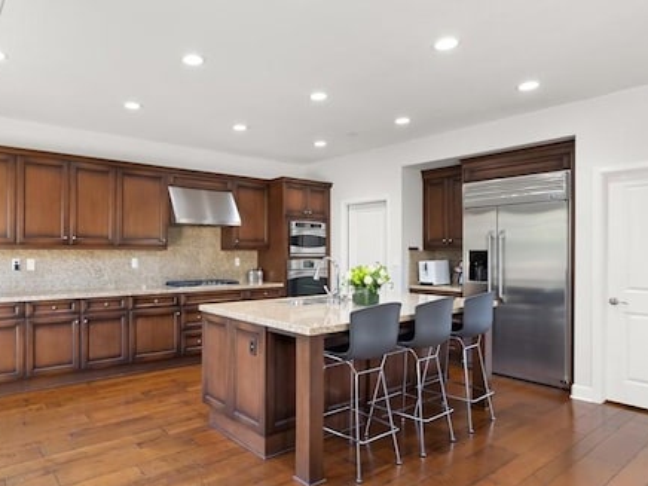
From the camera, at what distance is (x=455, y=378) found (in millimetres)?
4908

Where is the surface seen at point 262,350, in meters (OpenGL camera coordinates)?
(-0.42, -0.70, -2.81)

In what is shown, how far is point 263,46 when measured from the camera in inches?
115

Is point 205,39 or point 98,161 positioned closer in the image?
point 205,39

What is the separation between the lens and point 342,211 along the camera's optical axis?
6611 mm

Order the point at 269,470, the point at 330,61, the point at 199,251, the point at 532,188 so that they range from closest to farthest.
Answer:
the point at 269,470
the point at 330,61
the point at 532,188
the point at 199,251

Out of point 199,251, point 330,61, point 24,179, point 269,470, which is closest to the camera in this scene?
point 269,470

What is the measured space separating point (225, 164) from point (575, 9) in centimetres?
450

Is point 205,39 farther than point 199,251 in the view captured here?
No

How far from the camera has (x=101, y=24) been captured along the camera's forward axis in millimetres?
2493

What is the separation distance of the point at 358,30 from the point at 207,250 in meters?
3.88

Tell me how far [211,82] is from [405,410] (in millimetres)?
3192

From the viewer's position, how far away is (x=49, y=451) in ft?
8.77

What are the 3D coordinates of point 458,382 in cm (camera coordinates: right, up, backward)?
(135, -145, -472)

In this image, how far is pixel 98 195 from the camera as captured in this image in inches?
179

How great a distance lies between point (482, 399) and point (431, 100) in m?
2.68

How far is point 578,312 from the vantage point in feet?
14.5

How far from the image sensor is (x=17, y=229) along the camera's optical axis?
156 inches

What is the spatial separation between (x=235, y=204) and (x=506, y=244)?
3.30 m

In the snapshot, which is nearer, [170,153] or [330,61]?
[330,61]

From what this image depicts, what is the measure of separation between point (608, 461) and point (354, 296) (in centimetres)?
190

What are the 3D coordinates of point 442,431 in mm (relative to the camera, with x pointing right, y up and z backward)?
(863, -1423, -3416)

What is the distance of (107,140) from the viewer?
4961 mm
